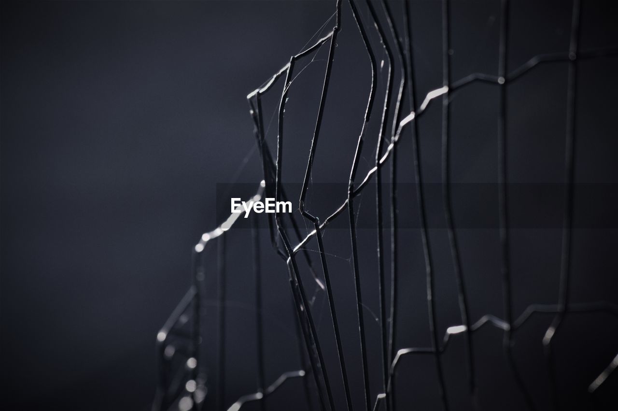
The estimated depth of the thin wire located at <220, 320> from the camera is 0.493 m.
